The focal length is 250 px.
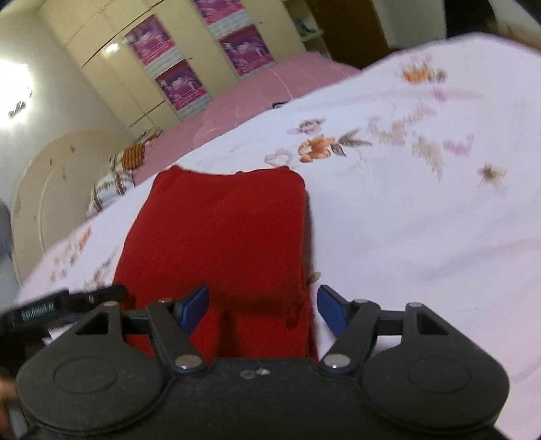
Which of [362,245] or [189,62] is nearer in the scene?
[362,245]

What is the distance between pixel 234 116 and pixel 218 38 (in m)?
1.412

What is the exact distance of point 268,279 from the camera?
0.522 ft

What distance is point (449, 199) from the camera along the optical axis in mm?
181

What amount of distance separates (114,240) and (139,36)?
242.5 cm

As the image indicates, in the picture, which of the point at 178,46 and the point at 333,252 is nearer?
the point at 333,252

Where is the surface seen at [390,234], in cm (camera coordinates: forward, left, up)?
(19.4, -10.6, -0.2)

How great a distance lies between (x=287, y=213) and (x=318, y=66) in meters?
1.486

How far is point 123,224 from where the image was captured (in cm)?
47.0

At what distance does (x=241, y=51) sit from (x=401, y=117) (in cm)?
237.4

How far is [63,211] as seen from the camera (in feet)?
4.252

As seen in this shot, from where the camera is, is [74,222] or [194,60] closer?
[74,222]

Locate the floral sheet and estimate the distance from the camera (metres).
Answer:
(406,220), 0.194 metres

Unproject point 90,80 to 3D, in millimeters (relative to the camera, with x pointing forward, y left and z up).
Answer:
(1803, 1859, 1605)

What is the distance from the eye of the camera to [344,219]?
0.749 feet

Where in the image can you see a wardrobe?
[161, 68]

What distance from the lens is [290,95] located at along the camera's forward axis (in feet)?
3.616

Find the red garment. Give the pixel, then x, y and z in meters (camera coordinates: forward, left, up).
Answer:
(219, 220), at (0.199, 0.037, 0.009)

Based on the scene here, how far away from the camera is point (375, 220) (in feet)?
0.691

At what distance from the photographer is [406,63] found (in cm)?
34.4
